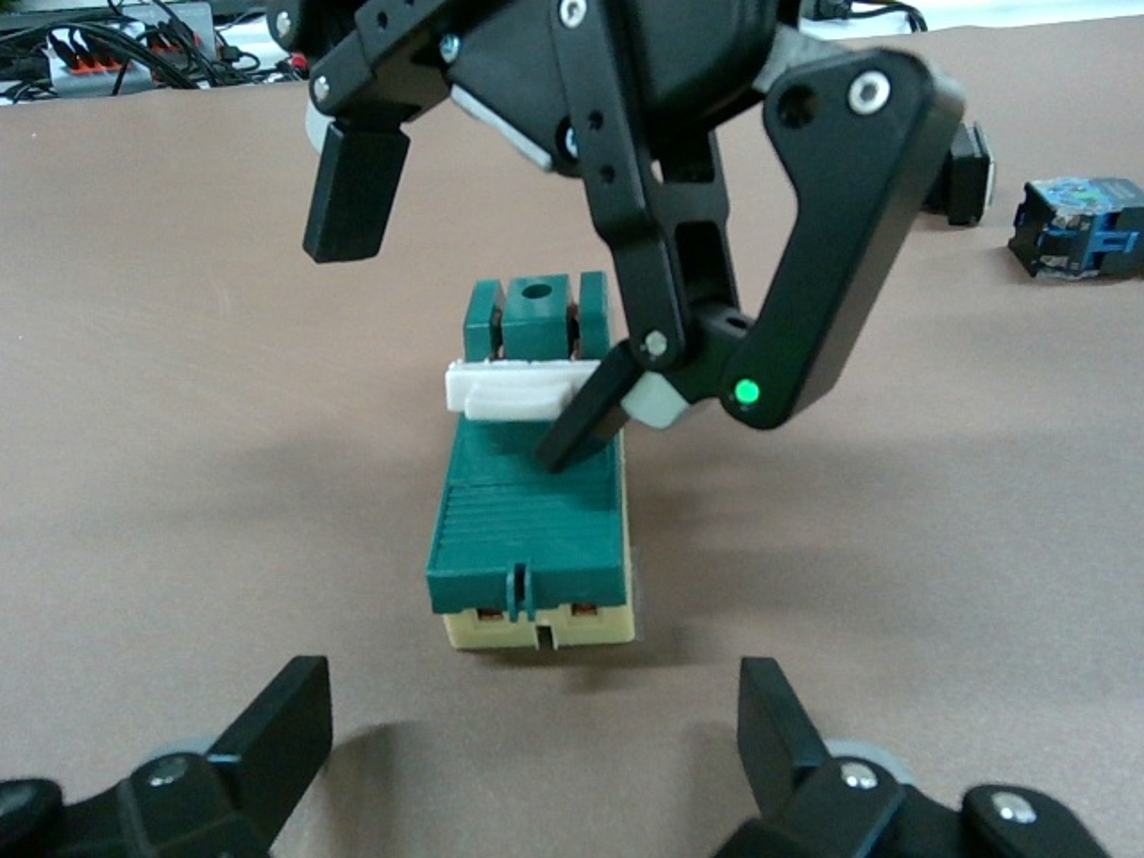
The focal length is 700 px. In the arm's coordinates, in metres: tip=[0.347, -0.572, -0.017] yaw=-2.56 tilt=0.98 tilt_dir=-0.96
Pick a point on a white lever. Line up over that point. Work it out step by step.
White lever: pixel (522, 383)
Where the gripper would land: (534, 698)
Gap right in the picture ≈ 0.001 m
Gap up in the picture ≈ 0.047 m
Picture right, in the arm's axes = (cos(yaw), sin(yaw)) = (cos(-2.56), sin(-2.56)) = (-0.836, -0.549)
Picture up, in the arm's axes = (-sin(yaw), cos(yaw)) = (0.549, -0.836)
Move = gap right × picture right + gap up × picture up = 0.001 × (-0.836, -0.549) + 0.047 × (0.549, -0.836) = (0.025, -0.040) m
New position = tip + move = (0.347, -0.572) + (0.025, -0.040) = (0.372, -0.612) m
Distance to move = √(0.025² + (-0.040)²) = 0.047 m
Already lined up (within 0.02 m)? 0.047 ≥ 0.02, so no
